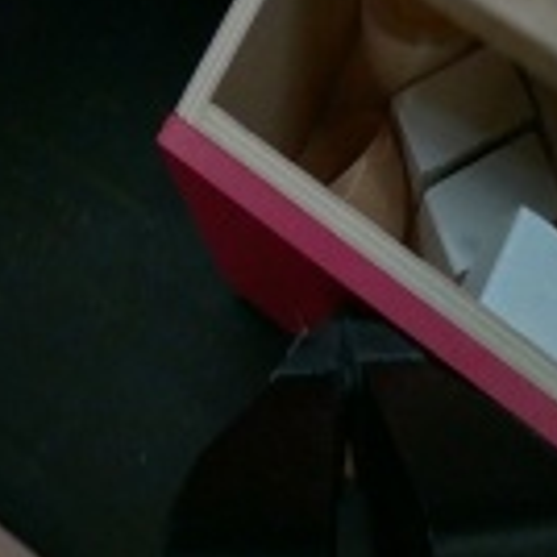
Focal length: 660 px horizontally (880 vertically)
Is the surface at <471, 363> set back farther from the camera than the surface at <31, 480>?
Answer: no
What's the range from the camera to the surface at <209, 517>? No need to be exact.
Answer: 77mm
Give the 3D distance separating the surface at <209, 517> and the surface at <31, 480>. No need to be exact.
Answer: 166mm
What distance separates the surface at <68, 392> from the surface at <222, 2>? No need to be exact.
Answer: 124mm
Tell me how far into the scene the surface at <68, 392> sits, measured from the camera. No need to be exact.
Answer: 227mm
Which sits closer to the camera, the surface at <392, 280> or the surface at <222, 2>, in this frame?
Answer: the surface at <392, 280>
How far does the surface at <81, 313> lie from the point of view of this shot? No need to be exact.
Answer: 233mm
